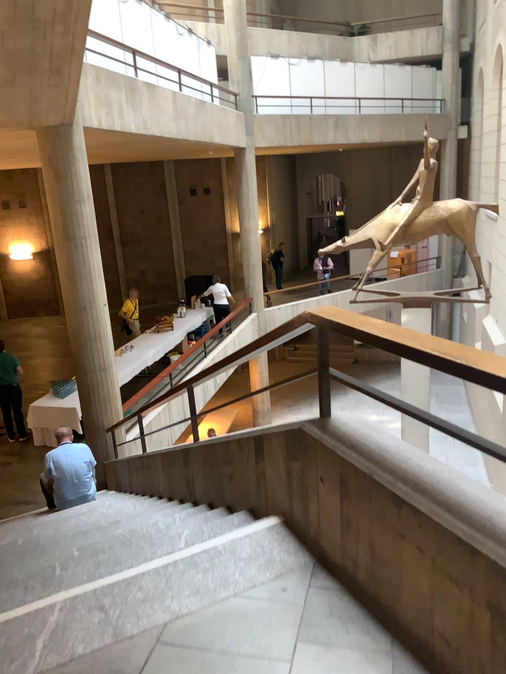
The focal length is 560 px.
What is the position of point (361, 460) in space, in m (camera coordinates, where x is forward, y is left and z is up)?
(1.86, -0.36, -0.44)

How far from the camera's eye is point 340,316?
76.5 inches

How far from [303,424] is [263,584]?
2.03 ft

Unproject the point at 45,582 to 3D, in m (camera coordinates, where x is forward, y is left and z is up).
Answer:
(2.53, 0.94, -1.14)

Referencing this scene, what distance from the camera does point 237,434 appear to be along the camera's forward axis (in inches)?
111

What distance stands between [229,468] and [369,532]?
132 cm

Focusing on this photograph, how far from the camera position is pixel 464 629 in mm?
1482

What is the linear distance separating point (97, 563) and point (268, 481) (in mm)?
891

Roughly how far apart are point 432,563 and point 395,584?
22 centimetres

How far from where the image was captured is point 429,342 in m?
1.60

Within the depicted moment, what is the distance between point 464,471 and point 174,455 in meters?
2.48

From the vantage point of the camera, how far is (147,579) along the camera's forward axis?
83.7 inches

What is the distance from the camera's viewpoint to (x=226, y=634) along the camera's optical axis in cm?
184

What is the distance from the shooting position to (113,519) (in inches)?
152

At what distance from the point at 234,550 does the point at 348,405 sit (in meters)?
0.74

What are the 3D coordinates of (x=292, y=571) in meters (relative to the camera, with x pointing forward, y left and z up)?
(2.11, -0.15, -0.91)

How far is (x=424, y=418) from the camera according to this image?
1.67 meters

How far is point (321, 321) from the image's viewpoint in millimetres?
1993
